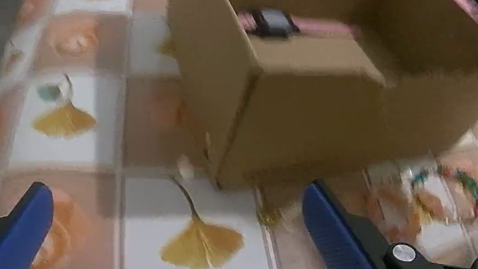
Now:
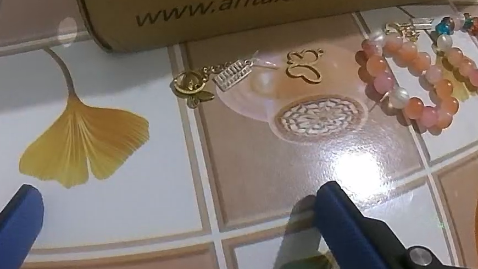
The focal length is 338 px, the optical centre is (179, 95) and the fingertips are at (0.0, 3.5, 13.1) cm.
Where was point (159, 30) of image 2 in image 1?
[251, 179]
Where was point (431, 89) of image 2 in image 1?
[405, 220]
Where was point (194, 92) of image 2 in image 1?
[270, 222]
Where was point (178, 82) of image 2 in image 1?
[261, 214]
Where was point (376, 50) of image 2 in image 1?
[373, 195]
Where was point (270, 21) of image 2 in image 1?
[311, 176]
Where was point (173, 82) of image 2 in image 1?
[257, 213]
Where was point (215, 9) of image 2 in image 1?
[285, 169]
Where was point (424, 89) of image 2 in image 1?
[401, 219]
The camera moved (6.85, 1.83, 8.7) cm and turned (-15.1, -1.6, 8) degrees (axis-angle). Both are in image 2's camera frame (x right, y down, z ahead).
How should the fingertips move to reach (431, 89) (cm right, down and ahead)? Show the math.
Same point in image 1: (405, 220)
Lens distortion: too large to triangulate
Depth: about 13.7 cm
Right of the camera: about 12.9 cm
Down from the camera: about -0.3 cm
Offset = (right, down, depth) - fingertips = (12.9, -0.3, 13.7) - (0.0, 3.5, 13.1) = (12.9, -3.8, 0.6) cm
Between the fingers? no
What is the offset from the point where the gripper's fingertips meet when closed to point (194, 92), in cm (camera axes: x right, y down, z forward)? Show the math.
Same point in image 1: (270, 222)
Lens distortion: too large to triangulate
Depth: about 13.9 cm
Right of the camera = (x - centre x) * depth / focal length = (194 - 179) * 13.9 / 338 = 0.6 cm
Down from the camera = (y - centre y) * depth / focal length = (92 - 95) * 13.9 / 338 = -0.1 cm
Offset = (right, down, depth) - fingertips = (0.6, -0.1, 13.9) - (0.0, 3.5, 13.1) = (0.6, -3.6, 0.8) cm
Between the fingers? no
